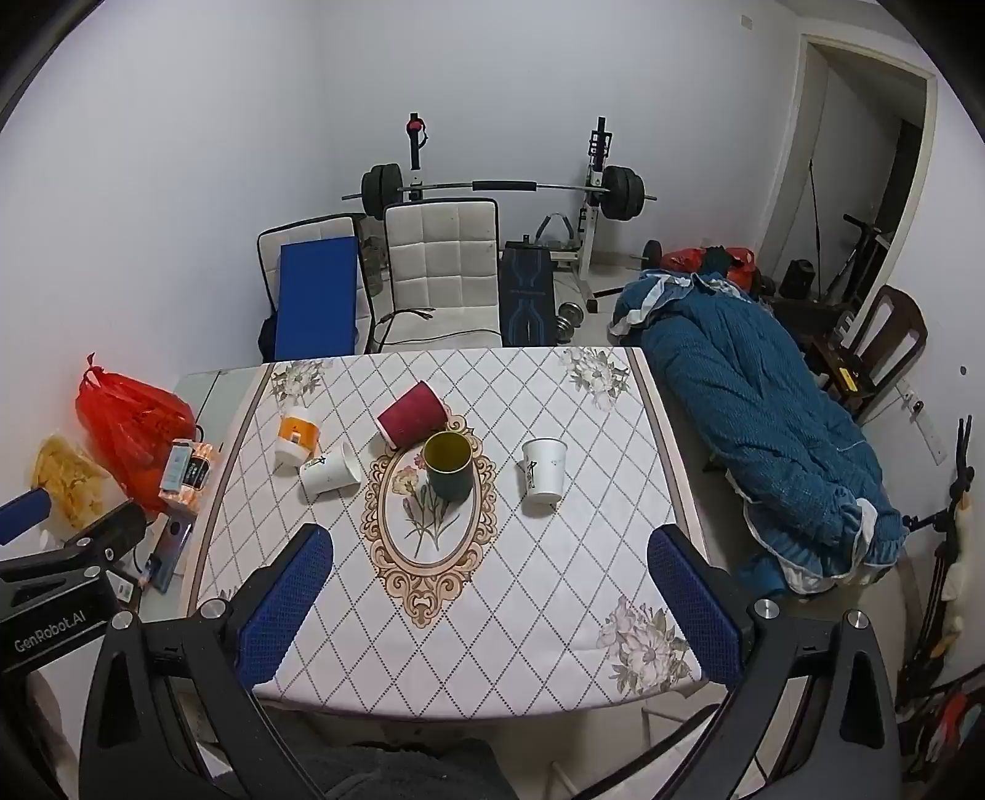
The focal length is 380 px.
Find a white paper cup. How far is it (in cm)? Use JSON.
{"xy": [542, 454], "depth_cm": 59.1}
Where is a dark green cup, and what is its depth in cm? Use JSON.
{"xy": [446, 454], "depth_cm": 57.0}
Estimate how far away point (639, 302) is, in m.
1.698
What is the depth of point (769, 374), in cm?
126.0
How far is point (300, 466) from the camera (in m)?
0.629
